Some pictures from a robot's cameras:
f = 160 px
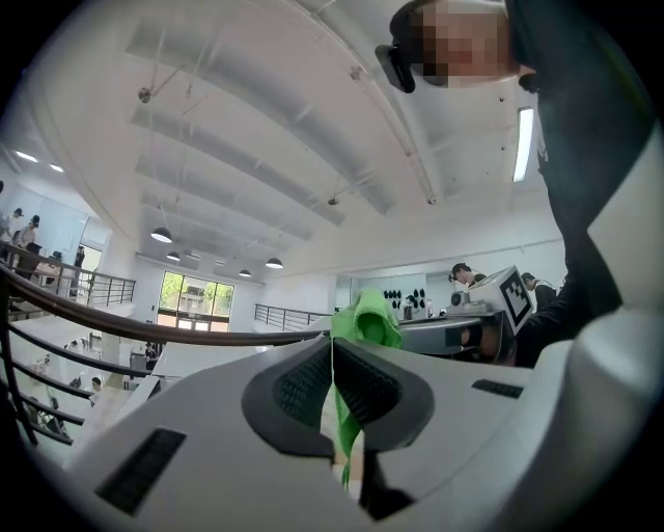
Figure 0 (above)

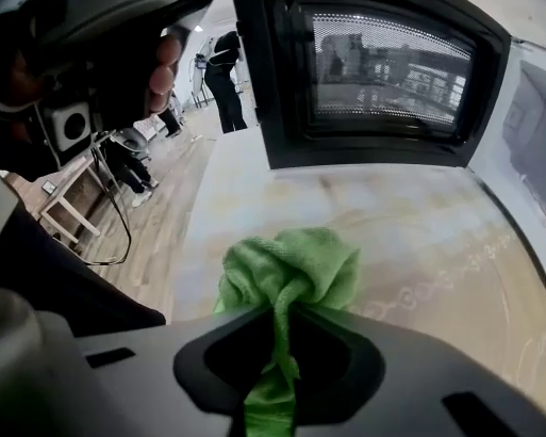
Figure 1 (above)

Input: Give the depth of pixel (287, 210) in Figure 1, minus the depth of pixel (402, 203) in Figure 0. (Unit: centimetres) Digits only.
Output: -302
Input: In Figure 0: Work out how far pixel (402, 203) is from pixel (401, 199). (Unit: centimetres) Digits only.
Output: 18
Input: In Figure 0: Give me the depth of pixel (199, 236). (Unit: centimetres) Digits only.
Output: 403
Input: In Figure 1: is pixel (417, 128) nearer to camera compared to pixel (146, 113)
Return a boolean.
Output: false
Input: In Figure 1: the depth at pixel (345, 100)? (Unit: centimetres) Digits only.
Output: 15
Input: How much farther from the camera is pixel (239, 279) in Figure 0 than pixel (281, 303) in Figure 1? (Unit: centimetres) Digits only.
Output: 506
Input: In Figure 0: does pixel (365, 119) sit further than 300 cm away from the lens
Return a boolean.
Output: false
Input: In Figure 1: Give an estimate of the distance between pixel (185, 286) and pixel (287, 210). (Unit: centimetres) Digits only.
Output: 14
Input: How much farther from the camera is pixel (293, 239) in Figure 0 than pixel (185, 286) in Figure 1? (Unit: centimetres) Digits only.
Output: 455
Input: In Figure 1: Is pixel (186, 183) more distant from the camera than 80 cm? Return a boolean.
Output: true
